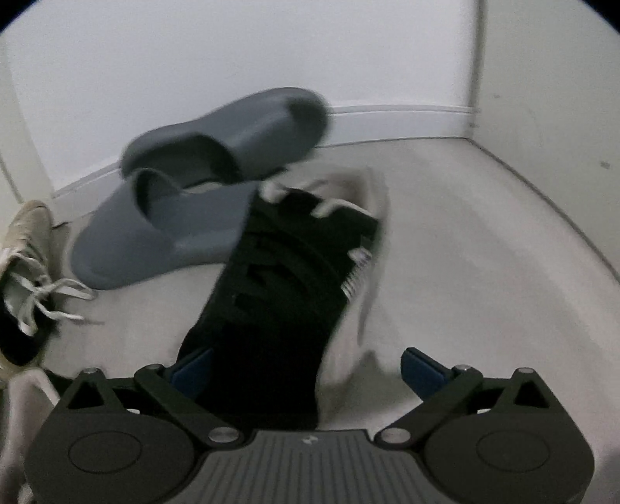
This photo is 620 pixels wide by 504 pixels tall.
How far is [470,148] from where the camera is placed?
0.45 m

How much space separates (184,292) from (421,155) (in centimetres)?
38.9

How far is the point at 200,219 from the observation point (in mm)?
255

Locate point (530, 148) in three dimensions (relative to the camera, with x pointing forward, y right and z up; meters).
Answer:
(0.325, 0.332, 0.167)

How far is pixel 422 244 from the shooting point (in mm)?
267

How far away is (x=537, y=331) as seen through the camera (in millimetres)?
185

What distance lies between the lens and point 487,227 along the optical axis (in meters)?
0.29

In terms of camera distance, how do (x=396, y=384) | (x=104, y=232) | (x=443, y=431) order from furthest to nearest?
(x=104, y=232)
(x=396, y=384)
(x=443, y=431)

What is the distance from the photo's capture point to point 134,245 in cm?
21.0

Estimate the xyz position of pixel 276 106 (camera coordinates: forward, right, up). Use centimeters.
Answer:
(27.5, -3.5, 15.3)

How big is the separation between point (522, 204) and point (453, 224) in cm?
15.3

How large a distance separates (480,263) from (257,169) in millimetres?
247

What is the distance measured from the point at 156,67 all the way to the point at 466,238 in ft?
1.35

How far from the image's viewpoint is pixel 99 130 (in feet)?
0.94

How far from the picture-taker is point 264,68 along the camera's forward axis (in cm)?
31.4

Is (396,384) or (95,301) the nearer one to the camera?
(396,384)

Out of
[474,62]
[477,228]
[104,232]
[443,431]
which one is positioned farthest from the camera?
[474,62]

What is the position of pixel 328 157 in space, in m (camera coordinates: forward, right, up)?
(0.409, 0.026, 0.140)

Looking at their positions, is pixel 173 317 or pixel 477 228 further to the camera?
pixel 477 228

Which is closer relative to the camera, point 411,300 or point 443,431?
point 443,431

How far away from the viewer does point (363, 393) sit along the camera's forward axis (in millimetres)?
166

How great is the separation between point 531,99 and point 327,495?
49.1cm

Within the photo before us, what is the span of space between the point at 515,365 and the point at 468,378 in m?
0.15
